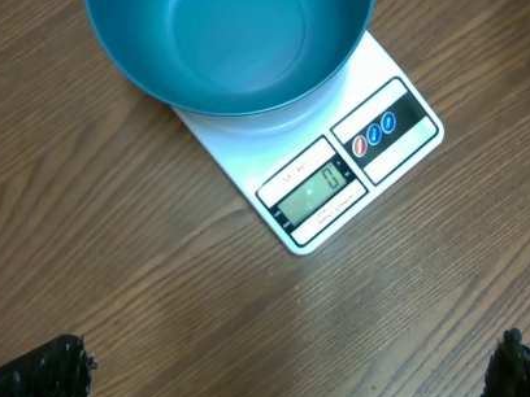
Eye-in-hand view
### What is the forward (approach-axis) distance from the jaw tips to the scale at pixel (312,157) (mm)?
229

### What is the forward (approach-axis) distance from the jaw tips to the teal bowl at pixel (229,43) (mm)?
250

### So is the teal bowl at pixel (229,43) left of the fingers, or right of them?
left

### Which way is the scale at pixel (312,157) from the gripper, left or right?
right

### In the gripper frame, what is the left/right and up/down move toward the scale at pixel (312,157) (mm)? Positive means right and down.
[13, 30]

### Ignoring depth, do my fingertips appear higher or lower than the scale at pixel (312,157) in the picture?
lower

